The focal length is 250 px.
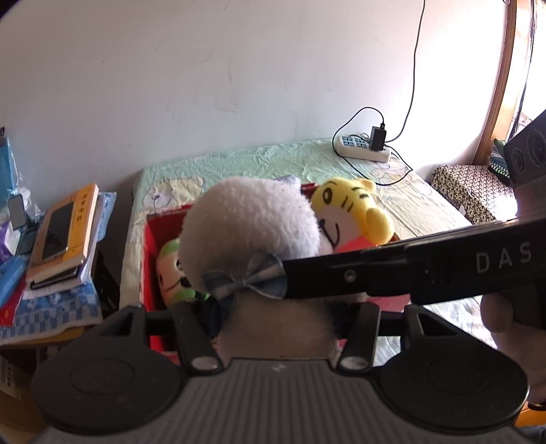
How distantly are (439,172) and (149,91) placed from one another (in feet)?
4.063

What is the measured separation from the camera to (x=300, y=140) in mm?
789

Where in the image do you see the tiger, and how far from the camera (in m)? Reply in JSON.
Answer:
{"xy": [351, 212], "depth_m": 0.280}

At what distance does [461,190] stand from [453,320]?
0.880 metres

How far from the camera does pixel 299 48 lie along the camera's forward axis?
583 mm

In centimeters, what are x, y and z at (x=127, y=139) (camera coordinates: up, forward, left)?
(24.1, 57.8, 42.5)

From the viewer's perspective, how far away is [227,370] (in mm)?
57

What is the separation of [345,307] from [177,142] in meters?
0.686

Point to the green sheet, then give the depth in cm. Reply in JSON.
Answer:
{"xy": [256, 161], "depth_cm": 68.0}

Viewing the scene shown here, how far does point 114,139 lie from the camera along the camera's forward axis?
0.559 meters

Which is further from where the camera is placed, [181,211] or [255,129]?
[255,129]

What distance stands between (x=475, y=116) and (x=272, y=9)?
1210 mm

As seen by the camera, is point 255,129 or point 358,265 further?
point 255,129

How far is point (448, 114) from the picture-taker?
0.924m

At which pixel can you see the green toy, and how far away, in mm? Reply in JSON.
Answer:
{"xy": [172, 270], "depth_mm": 249}

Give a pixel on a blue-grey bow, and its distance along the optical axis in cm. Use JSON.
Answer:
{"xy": [246, 278], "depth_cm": 10.4}

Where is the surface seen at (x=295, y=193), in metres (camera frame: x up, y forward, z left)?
(0.016, 0.121, -0.007)

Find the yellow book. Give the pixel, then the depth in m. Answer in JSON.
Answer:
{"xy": [73, 225], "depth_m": 0.404}

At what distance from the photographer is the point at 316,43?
0.585 meters

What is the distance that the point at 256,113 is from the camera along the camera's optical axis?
679mm

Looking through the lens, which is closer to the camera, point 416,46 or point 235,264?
point 235,264

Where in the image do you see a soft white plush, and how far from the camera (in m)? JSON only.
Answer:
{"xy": [253, 222], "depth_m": 0.106}

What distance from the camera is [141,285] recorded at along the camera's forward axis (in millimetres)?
213
